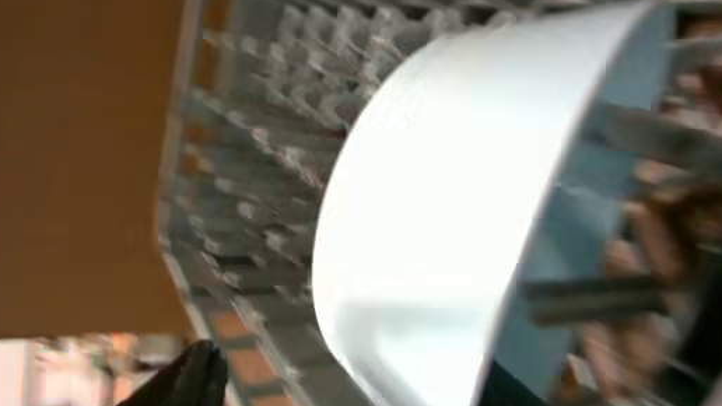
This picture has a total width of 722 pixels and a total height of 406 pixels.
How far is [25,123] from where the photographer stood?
50.9cm

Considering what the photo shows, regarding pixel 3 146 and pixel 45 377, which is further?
pixel 45 377

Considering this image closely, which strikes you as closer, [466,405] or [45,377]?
[466,405]

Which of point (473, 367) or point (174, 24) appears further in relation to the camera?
point (174, 24)

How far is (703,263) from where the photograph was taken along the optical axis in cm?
16.8

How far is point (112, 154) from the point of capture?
565 mm

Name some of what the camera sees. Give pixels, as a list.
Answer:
- pale-blue bowl (449, 202)

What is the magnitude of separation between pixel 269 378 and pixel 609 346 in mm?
207

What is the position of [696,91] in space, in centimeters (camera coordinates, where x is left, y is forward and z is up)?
(-12.2, 17.1, 4.1)

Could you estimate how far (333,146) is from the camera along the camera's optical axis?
1.142ft

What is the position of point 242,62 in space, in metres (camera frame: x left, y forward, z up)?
(0.120, 0.454, 0.143)

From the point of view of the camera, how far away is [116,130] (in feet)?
1.830

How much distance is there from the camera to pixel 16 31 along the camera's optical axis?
1.561 feet

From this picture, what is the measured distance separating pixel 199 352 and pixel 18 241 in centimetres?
61.3

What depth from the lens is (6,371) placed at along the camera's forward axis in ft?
6.958

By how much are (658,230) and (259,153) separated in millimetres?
354

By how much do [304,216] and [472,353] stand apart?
0.310 meters

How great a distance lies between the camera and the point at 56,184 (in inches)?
21.46
